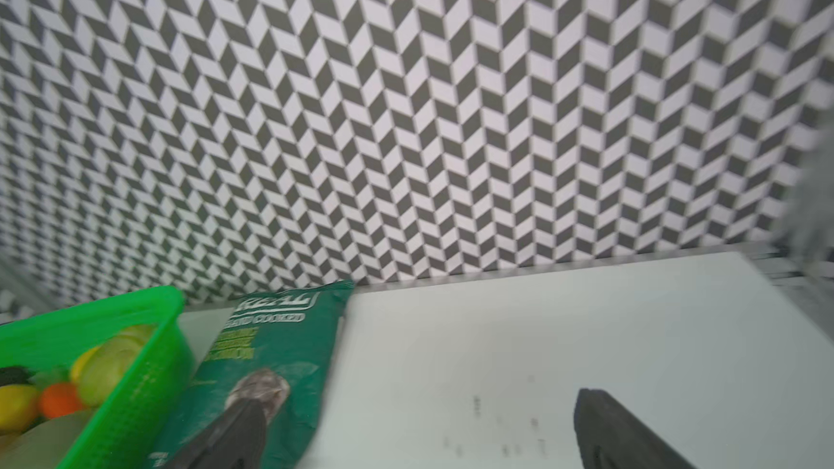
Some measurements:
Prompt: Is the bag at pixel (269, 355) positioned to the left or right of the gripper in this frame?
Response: That's left.

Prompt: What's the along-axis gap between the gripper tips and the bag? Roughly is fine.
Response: 20cm or so.

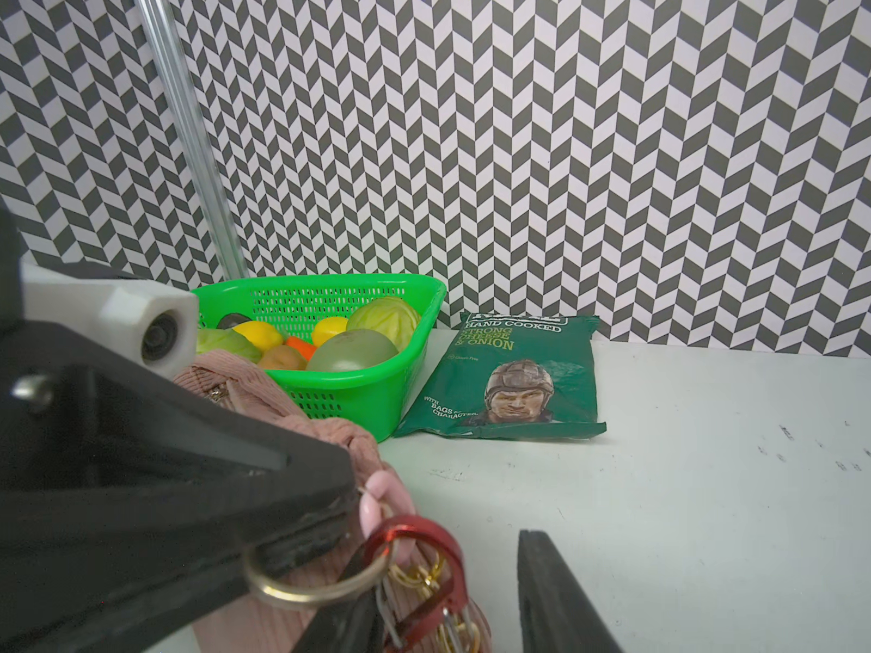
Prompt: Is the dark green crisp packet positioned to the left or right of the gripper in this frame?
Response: That's right.

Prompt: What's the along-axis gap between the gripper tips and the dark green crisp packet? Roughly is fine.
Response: 25cm or so.

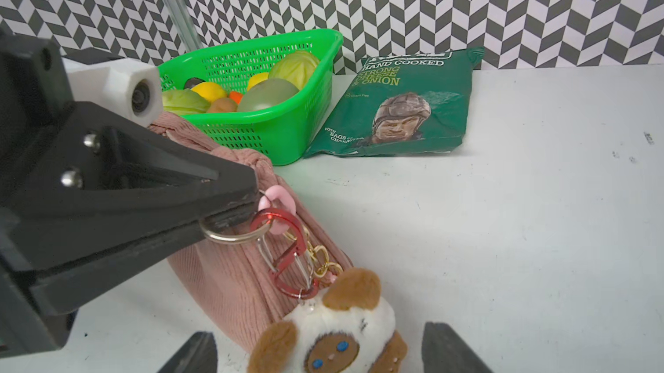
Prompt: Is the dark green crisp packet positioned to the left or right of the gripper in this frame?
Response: That's right.

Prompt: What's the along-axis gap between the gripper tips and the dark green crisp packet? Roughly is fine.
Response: 30cm or so.

